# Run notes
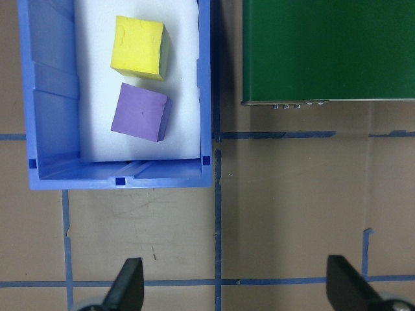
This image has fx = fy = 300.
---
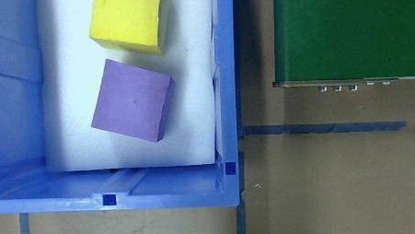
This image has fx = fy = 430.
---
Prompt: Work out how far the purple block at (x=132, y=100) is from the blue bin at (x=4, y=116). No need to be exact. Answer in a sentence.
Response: The real-world distance between the purple block at (x=132, y=100) and the blue bin at (x=4, y=116) is approximately 11 centimeters.

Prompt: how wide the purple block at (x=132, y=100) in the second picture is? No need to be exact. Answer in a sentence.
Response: The purple block at (x=132, y=100) in the second picture has a width of 6 centimeters.

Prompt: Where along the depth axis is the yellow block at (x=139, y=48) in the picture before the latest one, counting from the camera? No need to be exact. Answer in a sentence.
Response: The camera depth at the yellow block at (x=139, y=48) in the picture before the latest one is 36 centimeters.

